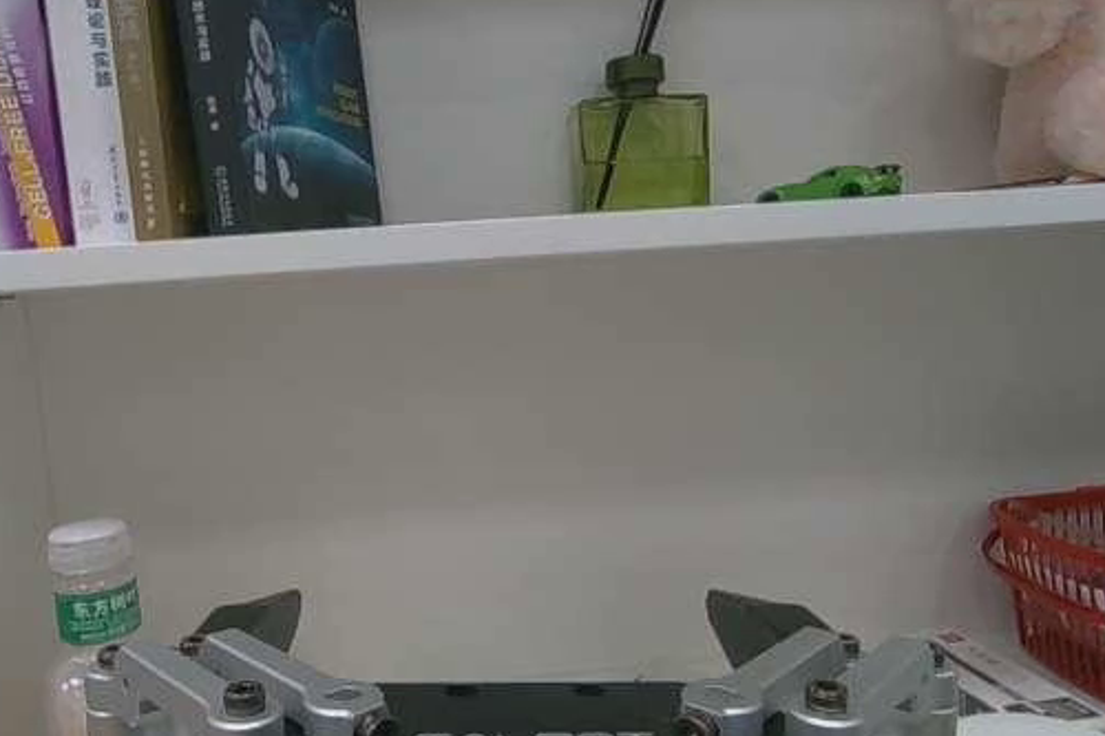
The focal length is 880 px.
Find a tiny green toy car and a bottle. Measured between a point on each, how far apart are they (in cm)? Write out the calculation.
Tiny green toy car: pixel (887, 175), depth ≈ 48.9 cm
Bottle: pixel (657, 164), depth ≈ 60.4 cm
Gap in the image plane ≈ 11.1 cm
Depth gap = 60.4 - 48.9 = 11.5 cm
Total distance = sqrt(gap in the image plane^2 + depth gap^2) = sqrt(11.1^2 + 11.5^2) = 16.0 cm
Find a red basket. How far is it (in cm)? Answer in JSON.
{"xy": [1088, 604], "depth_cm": 57.9}
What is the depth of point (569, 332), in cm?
65.7
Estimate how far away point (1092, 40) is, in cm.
54.5
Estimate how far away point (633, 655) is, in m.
0.70
